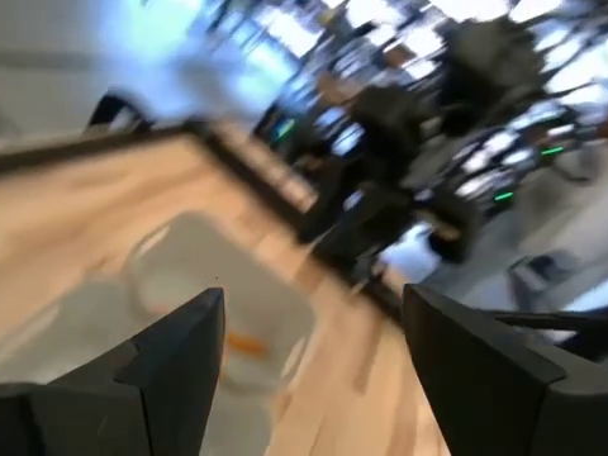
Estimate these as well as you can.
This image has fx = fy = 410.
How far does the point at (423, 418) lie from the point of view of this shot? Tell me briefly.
Somewhere near 60 centimetres.
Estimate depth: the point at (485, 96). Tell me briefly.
Roughly 32 centimetres from the viewpoint.
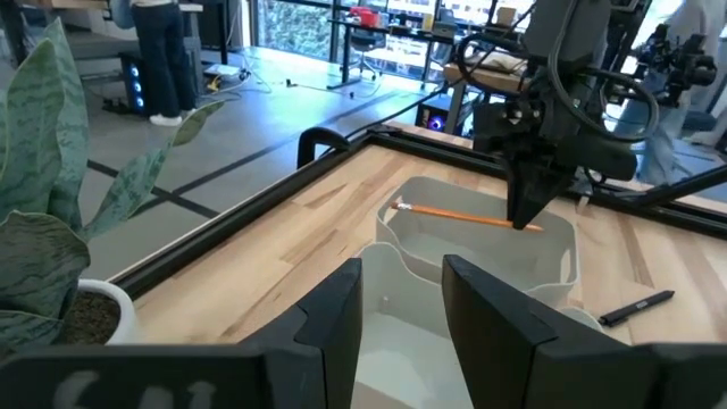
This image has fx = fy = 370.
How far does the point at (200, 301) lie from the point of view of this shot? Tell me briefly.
Somewhere near 35 centimetres.
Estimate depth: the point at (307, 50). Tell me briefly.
Roughly 515 centimetres from the viewpoint.
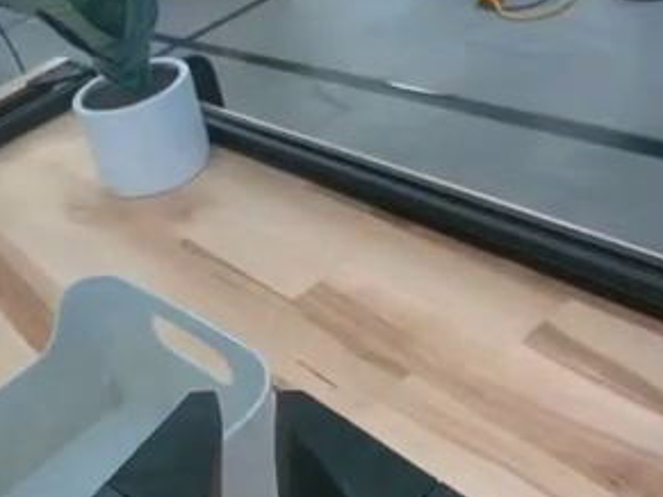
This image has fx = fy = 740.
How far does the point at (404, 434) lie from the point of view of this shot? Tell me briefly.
Somewhere near 35 centimetres.
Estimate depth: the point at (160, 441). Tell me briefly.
Roughly 8 centimetres from the viewpoint.
